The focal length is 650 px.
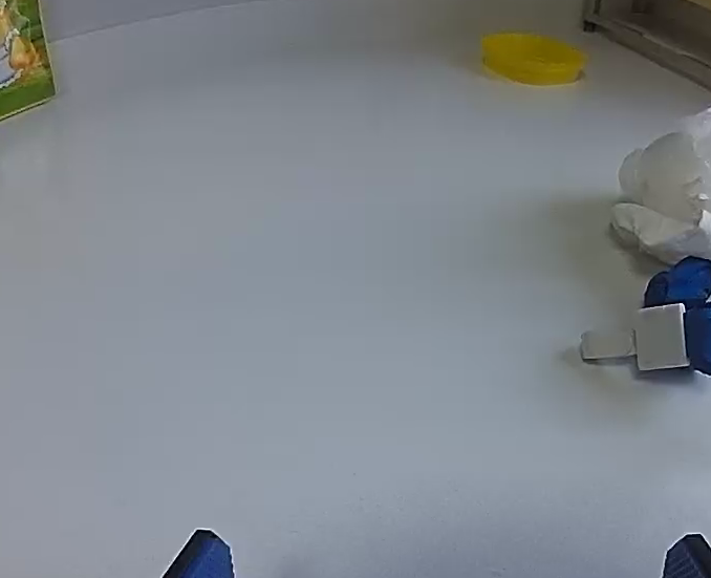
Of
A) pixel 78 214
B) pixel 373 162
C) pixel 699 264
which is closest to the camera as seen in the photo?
pixel 699 264

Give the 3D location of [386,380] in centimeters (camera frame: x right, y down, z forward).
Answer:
(1.0, 2.9, 20.4)

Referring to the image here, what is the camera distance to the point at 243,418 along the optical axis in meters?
0.19

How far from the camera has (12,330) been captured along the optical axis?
0.23 metres

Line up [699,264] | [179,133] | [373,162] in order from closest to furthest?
[699,264] < [373,162] < [179,133]

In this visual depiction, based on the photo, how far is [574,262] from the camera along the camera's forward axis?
0.843ft

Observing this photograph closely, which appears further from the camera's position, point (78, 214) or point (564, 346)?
point (78, 214)

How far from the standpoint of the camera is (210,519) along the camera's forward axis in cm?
16.3

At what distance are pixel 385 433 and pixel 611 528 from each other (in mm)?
71

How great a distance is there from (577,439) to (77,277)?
0.663 feet

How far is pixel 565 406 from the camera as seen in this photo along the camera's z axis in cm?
19.4

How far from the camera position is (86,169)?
12.93 inches

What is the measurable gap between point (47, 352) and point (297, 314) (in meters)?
0.09

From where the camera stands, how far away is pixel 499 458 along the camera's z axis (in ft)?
0.58

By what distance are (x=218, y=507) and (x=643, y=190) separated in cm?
21.6

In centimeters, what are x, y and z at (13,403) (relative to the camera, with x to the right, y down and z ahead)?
(-11.9, 3.5, 19.6)

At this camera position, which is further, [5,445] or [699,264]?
[699,264]

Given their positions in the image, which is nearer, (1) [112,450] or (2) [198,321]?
(1) [112,450]

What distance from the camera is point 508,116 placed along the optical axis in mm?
377

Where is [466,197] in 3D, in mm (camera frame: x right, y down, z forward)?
(51, -43, 296)

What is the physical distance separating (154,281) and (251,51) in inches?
11.43

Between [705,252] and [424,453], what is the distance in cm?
13.7

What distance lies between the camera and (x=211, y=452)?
181 mm
